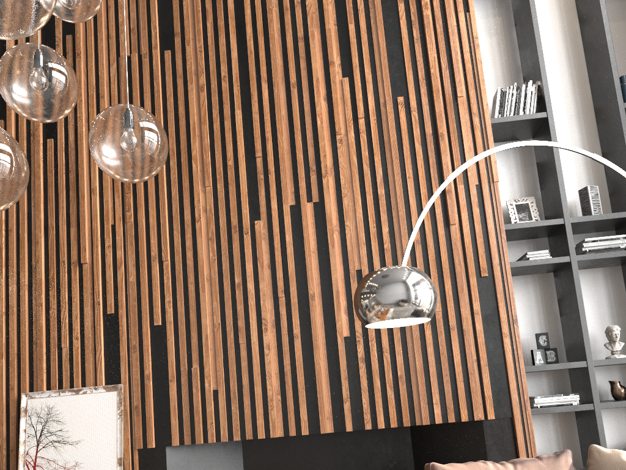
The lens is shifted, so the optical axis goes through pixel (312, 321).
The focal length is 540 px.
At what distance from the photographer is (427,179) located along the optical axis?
12.4 ft

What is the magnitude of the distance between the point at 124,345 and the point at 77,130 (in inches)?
66.6

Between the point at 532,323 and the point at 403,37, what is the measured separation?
2.33 metres

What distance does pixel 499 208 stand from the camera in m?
3.70

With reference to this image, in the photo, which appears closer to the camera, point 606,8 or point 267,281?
point 267,281

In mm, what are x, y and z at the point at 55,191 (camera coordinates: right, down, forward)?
(-1908, -971, 3972)

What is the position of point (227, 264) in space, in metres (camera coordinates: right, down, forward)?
(-0.60, -0.41, 3.78)

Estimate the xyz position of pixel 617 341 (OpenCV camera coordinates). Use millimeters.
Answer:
(2154, 134, 3783)

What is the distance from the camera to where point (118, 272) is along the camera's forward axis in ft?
12.6

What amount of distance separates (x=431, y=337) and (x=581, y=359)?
1.10 meters

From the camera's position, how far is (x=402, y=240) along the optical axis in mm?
3700

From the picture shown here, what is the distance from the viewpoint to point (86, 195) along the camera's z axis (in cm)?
393

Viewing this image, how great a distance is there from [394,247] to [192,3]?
2.45 meters

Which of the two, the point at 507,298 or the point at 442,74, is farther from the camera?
the point at 442,74

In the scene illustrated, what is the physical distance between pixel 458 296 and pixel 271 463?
183cm

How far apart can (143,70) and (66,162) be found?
0.90m

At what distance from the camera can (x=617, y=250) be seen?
3.84 m

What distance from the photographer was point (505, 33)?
4.41m

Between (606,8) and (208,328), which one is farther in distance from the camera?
(606,8)

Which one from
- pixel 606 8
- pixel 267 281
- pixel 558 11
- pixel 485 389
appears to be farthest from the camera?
pixel 558 11

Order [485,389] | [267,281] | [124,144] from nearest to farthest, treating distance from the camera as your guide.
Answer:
[124,144], [485,389], [267,281]

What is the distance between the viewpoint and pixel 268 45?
4.01 meters

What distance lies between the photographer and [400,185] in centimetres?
376
